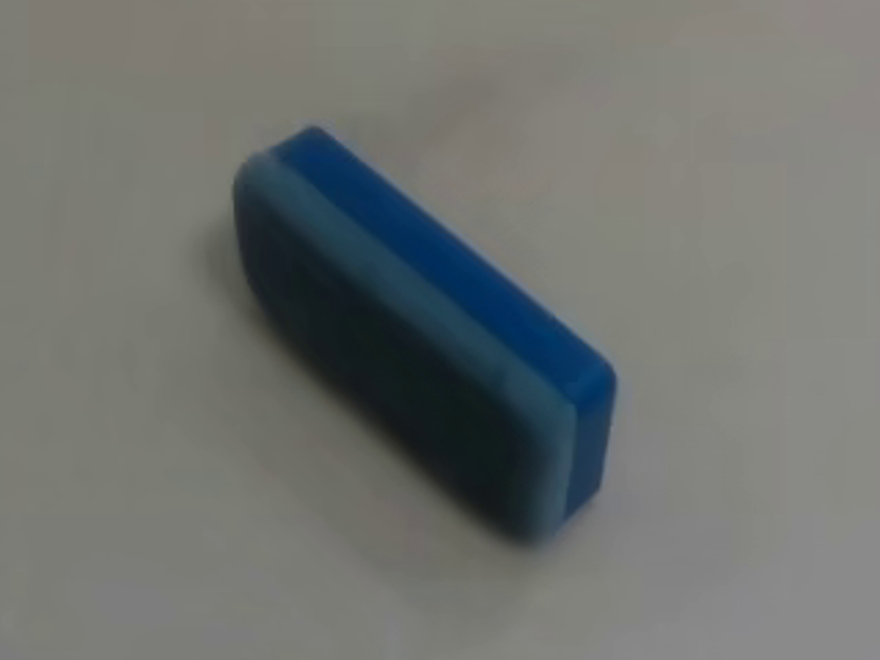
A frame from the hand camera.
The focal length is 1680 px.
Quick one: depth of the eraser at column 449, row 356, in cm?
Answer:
Around 37.6 cm
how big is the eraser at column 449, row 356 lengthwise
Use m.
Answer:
Around 0.113 m
